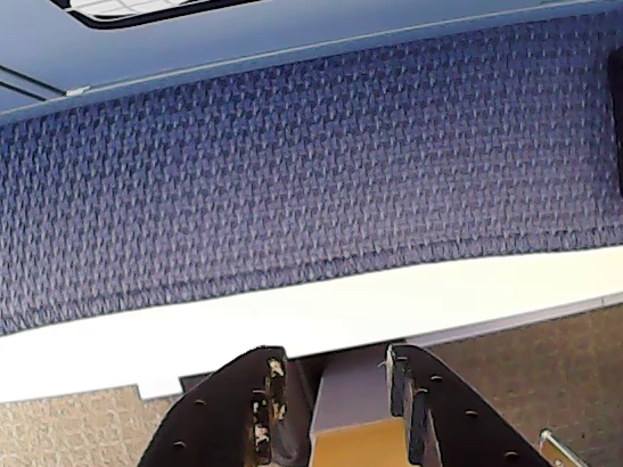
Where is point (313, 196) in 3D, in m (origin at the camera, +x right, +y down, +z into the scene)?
(0.001, -0.020, 0.399)

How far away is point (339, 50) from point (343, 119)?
0.117 feet

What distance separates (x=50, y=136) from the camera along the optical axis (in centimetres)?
39.9

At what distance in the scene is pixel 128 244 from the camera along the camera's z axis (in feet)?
1.330

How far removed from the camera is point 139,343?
437mm

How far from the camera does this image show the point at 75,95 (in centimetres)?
39.4

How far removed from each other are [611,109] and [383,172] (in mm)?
126

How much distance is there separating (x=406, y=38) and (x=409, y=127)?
0.153 ft

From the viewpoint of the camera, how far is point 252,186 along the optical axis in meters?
0.399

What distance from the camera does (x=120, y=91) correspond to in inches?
15.59

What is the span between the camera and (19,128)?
0.399 metres

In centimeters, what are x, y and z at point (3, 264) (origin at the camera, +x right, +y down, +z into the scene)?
(-17.2, 1.8, 41.0)

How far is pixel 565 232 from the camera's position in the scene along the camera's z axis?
398mm

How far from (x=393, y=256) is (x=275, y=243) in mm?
64

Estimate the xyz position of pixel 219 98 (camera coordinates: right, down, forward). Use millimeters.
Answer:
(-49, -71, 394)

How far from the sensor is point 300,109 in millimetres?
393

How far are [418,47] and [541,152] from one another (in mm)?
86

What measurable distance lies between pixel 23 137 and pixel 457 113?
0.234 meters
